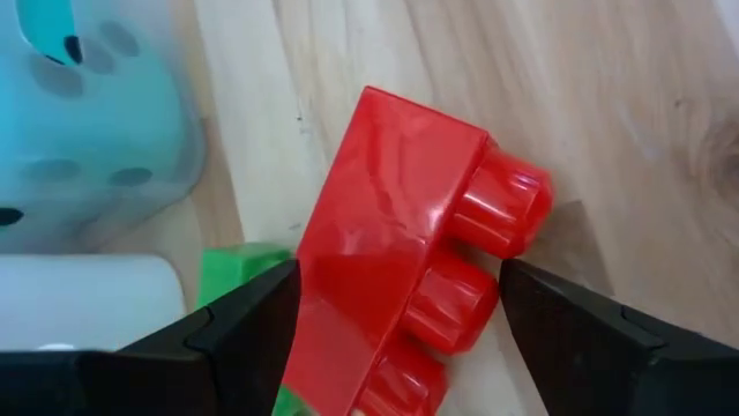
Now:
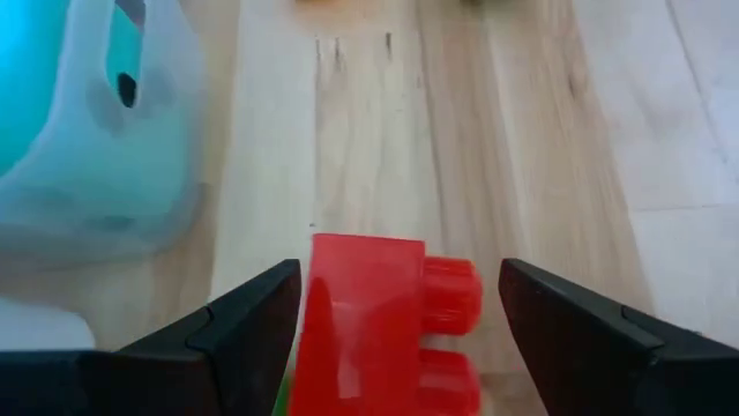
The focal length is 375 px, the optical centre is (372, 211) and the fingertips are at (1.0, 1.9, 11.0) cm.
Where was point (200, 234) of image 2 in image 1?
[215, 163]
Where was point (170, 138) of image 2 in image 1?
[149, 83]
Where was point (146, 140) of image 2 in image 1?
[118, 92]
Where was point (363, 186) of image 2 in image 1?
[335, 62]
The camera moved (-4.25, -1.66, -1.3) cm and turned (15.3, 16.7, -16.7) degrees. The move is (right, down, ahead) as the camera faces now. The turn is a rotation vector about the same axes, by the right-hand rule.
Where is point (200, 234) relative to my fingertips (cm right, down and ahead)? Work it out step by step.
In image 1: (215, 163)
Lens distortion: small
Without the rotation = (215, 163) rotated by (-15.3, -16.7, 16.7) degrees = (80, 195)
Parallax in x = 80 - 200 = -120 px
Pixels from centre = 80 - 372 = -292 px
Depth = (focal length · move right - pixels from centre · move ahead) / parallax = (375 · (-4.25) - (-292) · (-1.3)) / (-120) = (-1593.75 - 379.6) / (-120) = -1973.35 / (-120) = 16.4 cm
Right of the camera = (x - centre x) · depth / focal length = (200 - 372) · 16.4 / 375 = -7.5 cm
Down from the camera = (y - centre y) · depth / focal length = (234 - 211) · 16.4 / 375 = 1.0 cm
From the fingertips = (right, down, depth) - fingertips = (-7.5, 1.0, 16.4) - (1.0, 1.9, 11.0) = (-8.5, -0.9, 5.4) cm
Would the fingertips close on that exact spot? no
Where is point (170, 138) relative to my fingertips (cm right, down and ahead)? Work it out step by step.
In image 1: (149, 83)
Lens distortion: small
Without the rotation = (149, 83) rotated by (-15.3, -16.7, 16.7) degrees = (40, 88)
Parallax in x = 40 - 170 = -130 px
Pixels from centre = 40 - 372 = -332 px
Depth = (focal length · move right - pixels from centre · move ahead) / parallax = (375 · (-4.25) - (-332) · (-1.3)) / (-130) = (-1593.75 - 431.6) / (-130) = -2025.35 / (-130) = 15.6 cm
Right of the camera = (x - centre x) · depth / focal length = (170 - 372) · 15.6 / 375 = -8.4 cm
Down from the camera = (y - centre y) · depth / focal length = (138 - 211) · 15.6 / 375 = -3.0 cm
From the fingertips = (right, down, depth) - fingertips = (-8.4, -3.0, 15.6) - (1.0, 1.9, 11.0) = (-9.4, -4.9, 4.6) cm
Would the fingertips close on that exact spot? no
